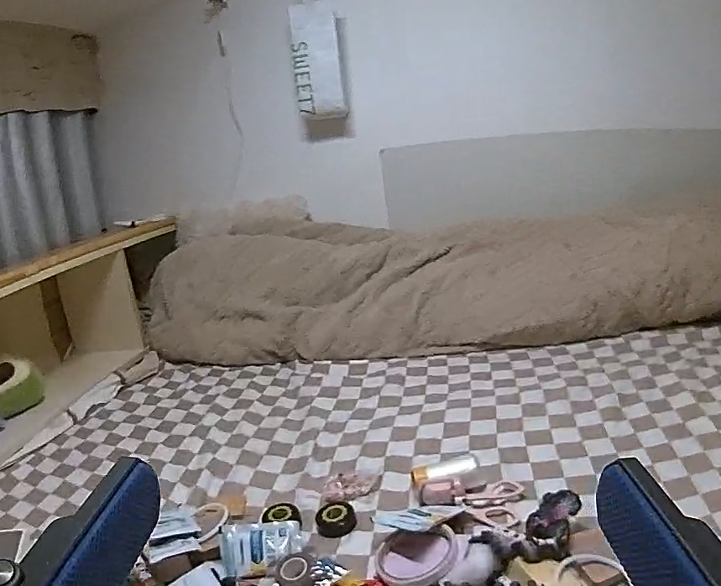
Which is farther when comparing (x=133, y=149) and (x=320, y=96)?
(x=133, y=149)

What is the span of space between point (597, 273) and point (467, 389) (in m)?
0.352

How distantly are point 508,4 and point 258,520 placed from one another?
4.021 ft

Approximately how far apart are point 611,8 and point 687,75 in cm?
25.7

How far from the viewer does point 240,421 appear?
0.859 metres

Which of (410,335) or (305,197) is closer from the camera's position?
(410,335)

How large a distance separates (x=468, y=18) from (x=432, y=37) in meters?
0.103

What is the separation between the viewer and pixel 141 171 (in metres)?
1.432

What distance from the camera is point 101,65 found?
1.366 m

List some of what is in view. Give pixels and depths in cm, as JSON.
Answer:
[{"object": "pink round compact", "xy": [418, 554], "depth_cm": 49.2}, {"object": "beige duvet", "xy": [545, 274], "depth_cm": 99.0}]

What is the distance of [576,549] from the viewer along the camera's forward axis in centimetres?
44.2

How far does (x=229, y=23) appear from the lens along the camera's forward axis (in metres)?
1.260

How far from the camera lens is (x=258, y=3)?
48.37 inches

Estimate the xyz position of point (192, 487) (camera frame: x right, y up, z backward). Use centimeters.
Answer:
(-24.4, -27.6, -68.1)

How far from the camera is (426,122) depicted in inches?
48.54

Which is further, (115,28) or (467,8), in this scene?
(115,28)

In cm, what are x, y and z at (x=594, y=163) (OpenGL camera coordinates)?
(57.3, 32.5, -115.9)

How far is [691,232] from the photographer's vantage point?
887 millimetres
